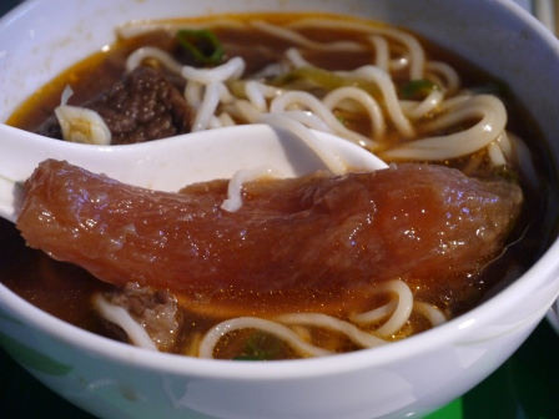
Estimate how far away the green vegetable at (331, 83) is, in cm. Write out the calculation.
Opposite edges: (271, 79), (379, 89)
True span ≈ 3.6 cm
Span in the image = √((379 − 271)² + (89 − 79)²) = 108 px
Focal length ≈ 1360 px
Distance = focal length × true span ÷ span in the image = 1360 × 3.6 ÷ 108 = 45.3 cm
